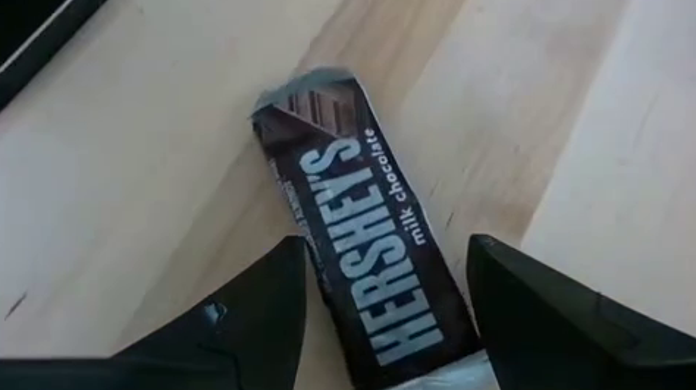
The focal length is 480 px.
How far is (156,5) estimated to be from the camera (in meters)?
0.143

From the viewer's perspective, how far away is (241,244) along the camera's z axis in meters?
0.118

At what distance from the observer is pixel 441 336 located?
3.86 inches

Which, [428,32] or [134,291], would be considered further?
[428,32]

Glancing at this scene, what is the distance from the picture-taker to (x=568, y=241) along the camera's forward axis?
0.116 meters

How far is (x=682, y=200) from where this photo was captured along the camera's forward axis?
119 millimetres

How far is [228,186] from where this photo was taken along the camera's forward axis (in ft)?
0.403

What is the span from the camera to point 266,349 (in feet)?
0.231

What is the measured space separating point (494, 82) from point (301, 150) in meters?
0.059

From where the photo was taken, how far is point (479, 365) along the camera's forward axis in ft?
0.328

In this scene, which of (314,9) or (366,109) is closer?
(366,109)

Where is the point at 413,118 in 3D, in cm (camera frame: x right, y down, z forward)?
(1.8, -2.1, 12.9)

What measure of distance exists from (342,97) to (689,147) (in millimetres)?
93

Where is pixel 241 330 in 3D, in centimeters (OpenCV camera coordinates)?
(-1.4, 1.8, 6.5)

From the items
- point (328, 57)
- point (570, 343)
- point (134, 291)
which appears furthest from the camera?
point (328, 57)

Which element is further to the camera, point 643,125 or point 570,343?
point 643,125

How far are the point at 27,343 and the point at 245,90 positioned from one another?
8.1 centimetres

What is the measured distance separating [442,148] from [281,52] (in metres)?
0.054

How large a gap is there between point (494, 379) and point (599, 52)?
0.096 metres

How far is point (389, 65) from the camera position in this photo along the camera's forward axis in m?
0.135

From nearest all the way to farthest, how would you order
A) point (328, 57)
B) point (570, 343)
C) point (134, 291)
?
point (570, 343), point (134, 291), point (328, 57)

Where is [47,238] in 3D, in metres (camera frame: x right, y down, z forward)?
(-0.074, 0.011, 0.120)

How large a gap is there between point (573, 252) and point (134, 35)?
0.440ft
